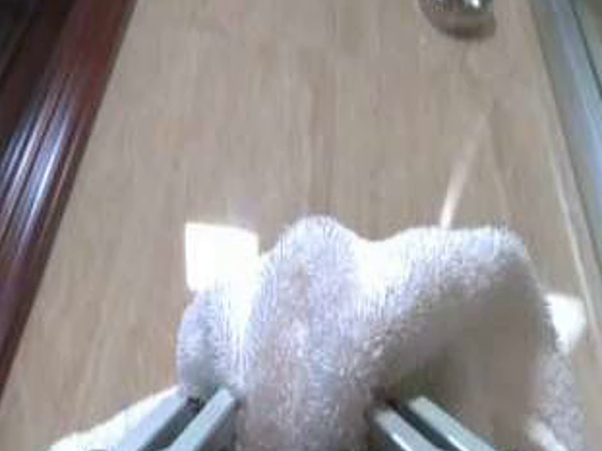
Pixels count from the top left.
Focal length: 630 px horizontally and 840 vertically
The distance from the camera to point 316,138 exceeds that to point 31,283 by 163 mm.
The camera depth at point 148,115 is 675 mm.
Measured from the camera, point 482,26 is 846 mm away.
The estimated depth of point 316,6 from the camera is 826 mm.
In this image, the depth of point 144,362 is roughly 523 mm.
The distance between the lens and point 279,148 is 676 mm.
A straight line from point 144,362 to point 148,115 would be 237 mm long.
